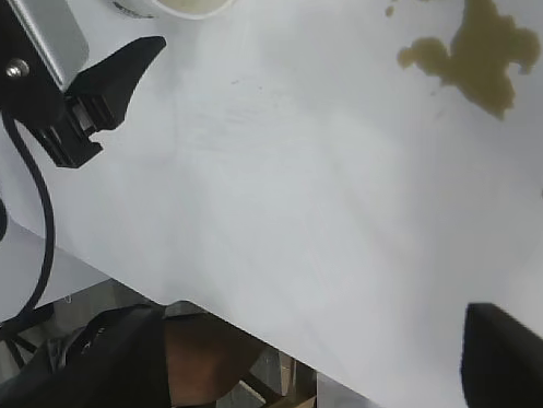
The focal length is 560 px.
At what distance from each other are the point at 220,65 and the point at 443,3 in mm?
179

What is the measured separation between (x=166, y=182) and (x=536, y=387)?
0.429 metres

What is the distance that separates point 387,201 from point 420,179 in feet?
0.089

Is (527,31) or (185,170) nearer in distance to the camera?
(527,31)

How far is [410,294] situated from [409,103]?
0.375 feet

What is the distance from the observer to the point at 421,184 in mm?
313

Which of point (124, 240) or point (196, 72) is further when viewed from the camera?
point (124, 240)

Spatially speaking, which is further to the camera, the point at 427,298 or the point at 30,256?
the point at 30,256

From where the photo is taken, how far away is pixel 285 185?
38.8 centimetres

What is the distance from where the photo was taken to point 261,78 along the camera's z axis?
0.382m

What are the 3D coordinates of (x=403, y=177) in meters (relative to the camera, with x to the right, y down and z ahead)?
(0.076, -0.015, 0.320)

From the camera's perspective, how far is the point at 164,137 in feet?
1.562

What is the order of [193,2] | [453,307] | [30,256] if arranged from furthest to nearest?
1. [30,256]
2. [193,2]
3. [453,307]

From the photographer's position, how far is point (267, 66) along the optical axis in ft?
1.234

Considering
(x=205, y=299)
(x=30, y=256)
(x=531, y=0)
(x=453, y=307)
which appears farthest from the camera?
(x=30, y=256)

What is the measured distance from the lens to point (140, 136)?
50.2 cm

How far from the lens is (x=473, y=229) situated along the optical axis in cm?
29.7

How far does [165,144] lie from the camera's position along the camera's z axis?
18.85 inches

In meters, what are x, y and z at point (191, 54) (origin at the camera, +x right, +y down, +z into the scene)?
(-0.060, -0.113, 0.427)

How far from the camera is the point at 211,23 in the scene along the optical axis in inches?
15.97

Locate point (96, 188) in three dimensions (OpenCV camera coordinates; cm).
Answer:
(-17.9, -1.6, 58.8)

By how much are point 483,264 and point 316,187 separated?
4.70 inches

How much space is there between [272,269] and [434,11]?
21.5cm
